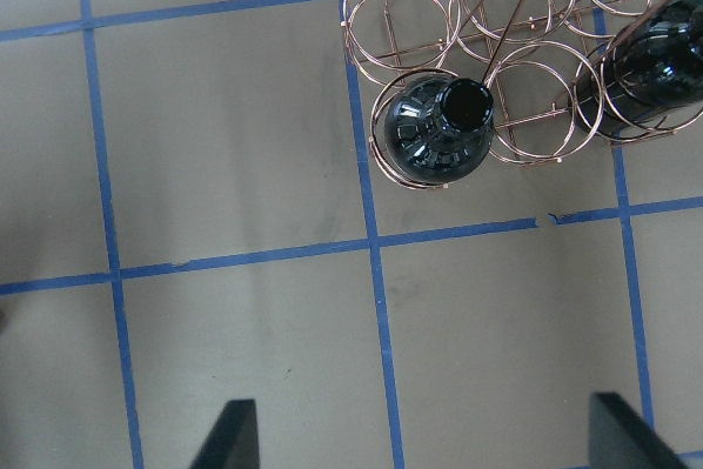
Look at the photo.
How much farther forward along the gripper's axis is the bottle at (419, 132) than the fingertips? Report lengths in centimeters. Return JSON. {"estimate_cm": 18.0}
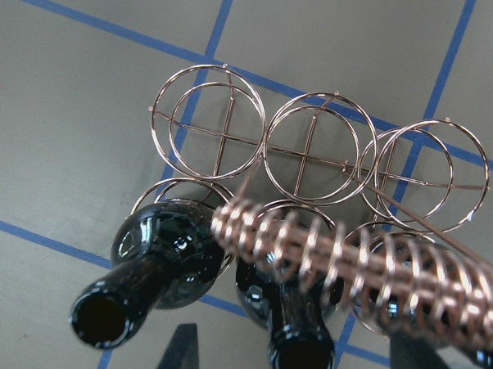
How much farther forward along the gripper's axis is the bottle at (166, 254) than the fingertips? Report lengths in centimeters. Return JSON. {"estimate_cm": 5.3}
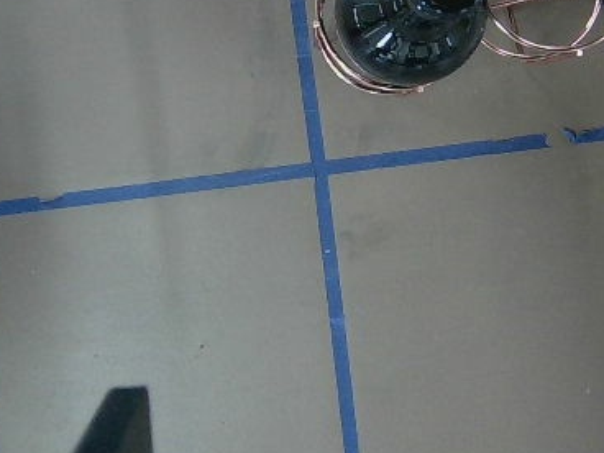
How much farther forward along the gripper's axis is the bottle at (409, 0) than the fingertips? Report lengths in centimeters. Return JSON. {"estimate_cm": 12.0}
